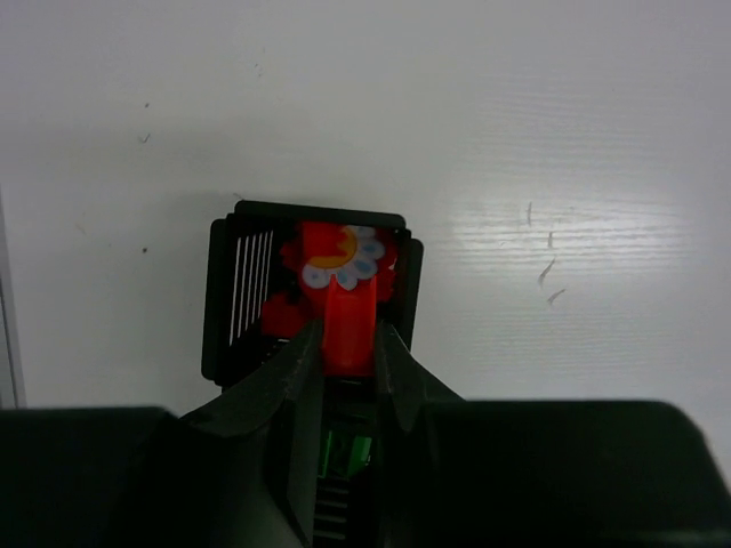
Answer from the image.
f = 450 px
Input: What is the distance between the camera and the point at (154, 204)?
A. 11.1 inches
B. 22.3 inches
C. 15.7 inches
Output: A.
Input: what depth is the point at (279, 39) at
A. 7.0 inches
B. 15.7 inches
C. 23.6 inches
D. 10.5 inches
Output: D.
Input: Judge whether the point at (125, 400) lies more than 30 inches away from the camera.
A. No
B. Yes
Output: A.
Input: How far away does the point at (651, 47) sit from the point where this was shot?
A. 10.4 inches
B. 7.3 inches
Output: A.
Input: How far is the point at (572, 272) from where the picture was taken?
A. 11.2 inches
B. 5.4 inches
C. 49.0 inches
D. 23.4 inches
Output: A.
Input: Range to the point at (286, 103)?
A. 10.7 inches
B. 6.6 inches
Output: A.
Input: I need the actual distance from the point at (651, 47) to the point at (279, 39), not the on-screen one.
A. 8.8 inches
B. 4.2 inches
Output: A.
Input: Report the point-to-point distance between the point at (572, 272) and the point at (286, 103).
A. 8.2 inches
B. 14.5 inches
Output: A.
